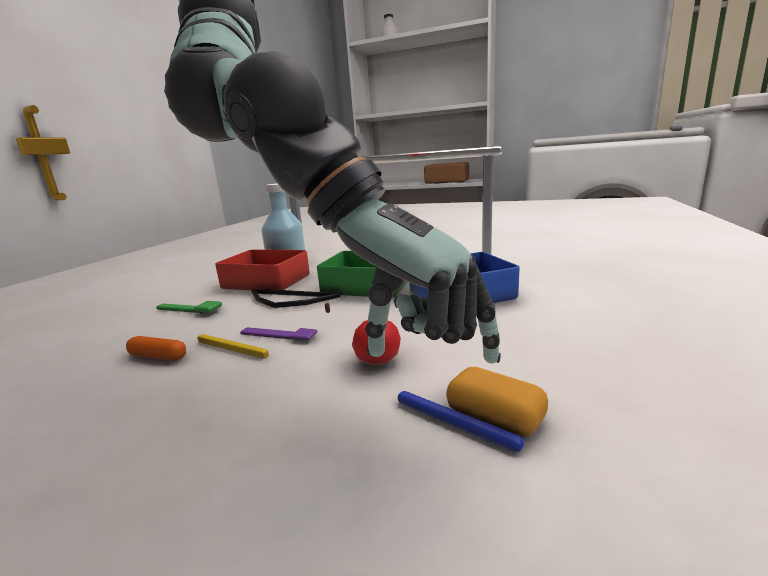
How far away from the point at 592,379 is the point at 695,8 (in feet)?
9.958

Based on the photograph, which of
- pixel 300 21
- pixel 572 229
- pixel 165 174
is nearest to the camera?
pixel 572 229

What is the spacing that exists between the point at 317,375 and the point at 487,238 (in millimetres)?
555

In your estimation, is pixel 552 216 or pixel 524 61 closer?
pixel 552 216

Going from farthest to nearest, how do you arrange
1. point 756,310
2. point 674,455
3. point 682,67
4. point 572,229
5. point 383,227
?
point 682,67 > point 572,229 > point 756,310 > point 674,455 > point 383,227

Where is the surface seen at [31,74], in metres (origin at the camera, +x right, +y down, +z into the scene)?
(-1.097, -0.664, 1.237)

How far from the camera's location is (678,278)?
2.237 feet

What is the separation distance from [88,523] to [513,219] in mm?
1282

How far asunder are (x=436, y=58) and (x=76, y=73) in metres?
2.248

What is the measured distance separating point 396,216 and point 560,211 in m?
1.288

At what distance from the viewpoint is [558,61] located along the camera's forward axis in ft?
8.946

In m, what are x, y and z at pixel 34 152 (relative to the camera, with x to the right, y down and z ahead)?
(-1.061, -0.411, 1.206)

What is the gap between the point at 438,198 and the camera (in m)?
3.159

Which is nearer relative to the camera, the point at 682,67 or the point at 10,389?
the point at 10,389

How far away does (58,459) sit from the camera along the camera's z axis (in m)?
0.357

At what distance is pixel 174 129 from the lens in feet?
5.709

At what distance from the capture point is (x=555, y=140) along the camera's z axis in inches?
83.55

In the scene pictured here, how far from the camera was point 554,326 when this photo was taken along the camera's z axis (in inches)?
21.26

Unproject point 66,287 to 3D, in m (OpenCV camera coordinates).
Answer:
(-0.727, -0.001, 0.910)

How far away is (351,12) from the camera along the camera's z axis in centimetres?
270.6

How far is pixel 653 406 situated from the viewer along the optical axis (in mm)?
367

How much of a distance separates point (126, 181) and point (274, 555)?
169.3 cm

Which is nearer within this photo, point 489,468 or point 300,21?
point 489,468
